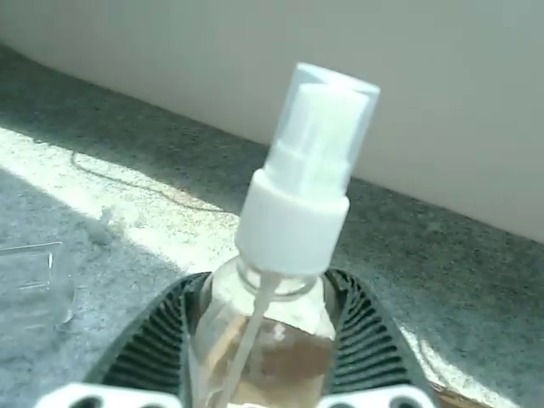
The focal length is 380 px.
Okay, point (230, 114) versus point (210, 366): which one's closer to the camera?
That's point (210, 366).
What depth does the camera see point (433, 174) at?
30.9cm.
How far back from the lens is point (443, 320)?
Roughly 22.8cm from the viewpoint.
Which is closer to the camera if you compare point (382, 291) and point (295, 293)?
Point (295, 293) is closer.
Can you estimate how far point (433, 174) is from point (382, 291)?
Approximately 12.1cm.
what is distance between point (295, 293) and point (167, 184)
Best guess: 23.8cm.
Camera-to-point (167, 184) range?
30.5cm from the camera.
